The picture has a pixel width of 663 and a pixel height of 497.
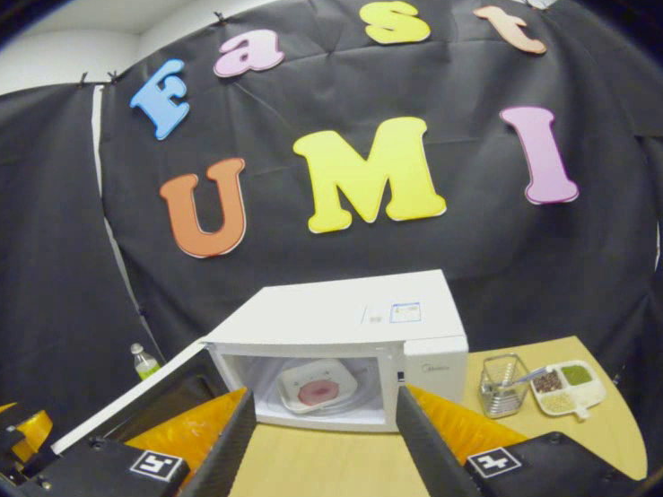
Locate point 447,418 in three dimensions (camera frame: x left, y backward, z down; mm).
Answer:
(-51, -94, 79)

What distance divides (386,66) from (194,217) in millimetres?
753

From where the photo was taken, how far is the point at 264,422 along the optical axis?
0.48 m

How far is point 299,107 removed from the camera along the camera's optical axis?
72.2 centimetres

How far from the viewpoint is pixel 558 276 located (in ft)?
2.00

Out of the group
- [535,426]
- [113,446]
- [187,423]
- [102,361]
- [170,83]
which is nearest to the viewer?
[113,446]

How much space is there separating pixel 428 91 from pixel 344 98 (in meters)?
0.23

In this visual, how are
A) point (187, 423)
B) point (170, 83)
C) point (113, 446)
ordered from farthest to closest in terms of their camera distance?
point (170, 83) → point (187, 423) → point (113, 446)

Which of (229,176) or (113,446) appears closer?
(113,446)

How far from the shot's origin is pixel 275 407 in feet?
1.55

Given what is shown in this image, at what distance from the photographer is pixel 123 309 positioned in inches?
27.98

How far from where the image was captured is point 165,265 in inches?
33.23

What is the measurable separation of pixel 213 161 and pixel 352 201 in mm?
425

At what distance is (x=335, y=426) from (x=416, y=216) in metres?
0.58

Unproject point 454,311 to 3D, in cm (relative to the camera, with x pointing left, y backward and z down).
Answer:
(-19.0, -40.2, 10.5)

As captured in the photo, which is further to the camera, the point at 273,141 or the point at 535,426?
the point at 273,141

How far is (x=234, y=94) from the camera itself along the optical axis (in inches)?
28.01

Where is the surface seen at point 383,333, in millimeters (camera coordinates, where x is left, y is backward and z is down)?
(-73, -374, 130)

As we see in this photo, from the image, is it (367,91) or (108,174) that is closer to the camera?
(367,91)

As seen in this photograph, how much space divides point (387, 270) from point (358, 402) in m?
0.40

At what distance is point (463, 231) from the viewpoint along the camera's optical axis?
680mm

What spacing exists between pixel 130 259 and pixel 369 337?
924 millimetres

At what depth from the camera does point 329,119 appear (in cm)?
71.9
